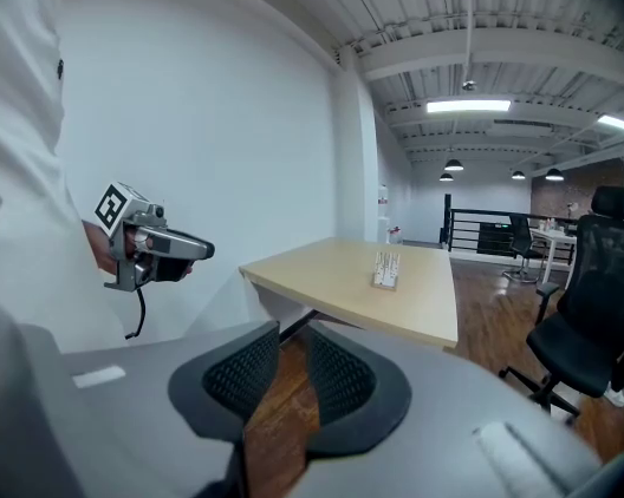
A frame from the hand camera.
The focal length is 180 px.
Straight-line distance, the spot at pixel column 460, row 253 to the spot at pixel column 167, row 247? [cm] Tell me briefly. Around 415.3 centimeters, point to point.
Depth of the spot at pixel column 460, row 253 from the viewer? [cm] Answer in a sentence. It's 300.0 centimeters away.
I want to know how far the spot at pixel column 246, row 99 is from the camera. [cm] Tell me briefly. Around 79.9 centimeters.
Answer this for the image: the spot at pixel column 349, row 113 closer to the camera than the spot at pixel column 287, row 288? No.
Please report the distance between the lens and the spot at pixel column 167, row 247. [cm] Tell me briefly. 20.2 centimeters.
